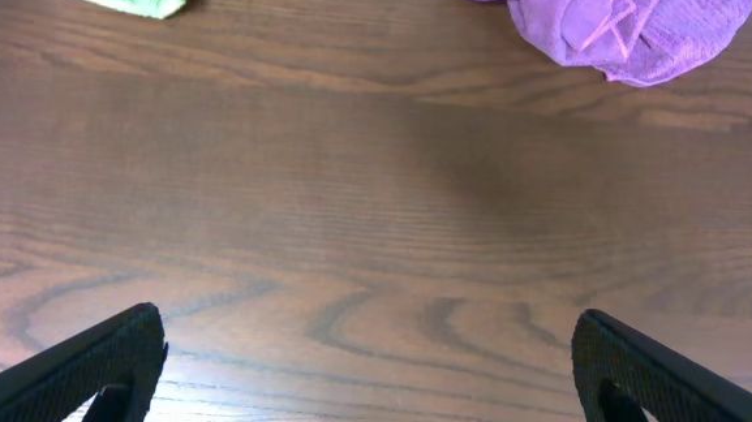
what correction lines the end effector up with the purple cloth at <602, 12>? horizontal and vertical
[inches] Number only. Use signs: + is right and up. [8.8, 2.2]
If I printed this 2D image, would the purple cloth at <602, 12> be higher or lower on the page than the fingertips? higher
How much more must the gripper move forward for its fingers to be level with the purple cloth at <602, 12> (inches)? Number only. 14.1
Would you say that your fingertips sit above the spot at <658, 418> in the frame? yes
